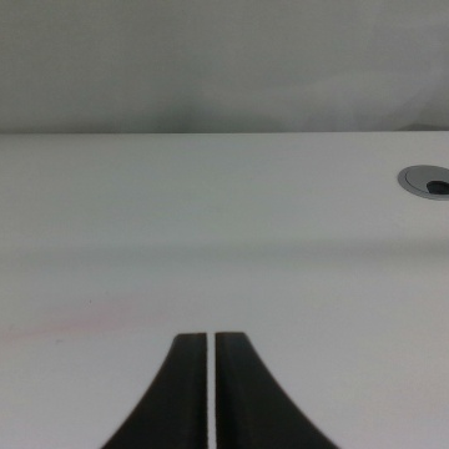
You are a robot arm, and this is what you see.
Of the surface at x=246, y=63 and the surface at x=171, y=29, the surface at x=171, y=29 is higher.
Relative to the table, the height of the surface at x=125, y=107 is 0.8 in.
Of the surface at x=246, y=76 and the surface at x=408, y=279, the surface at x=408, y=279 is lower.
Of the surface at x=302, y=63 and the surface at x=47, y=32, the surface at x=302, y=63 is lower.
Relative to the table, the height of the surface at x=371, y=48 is 3.0 in.
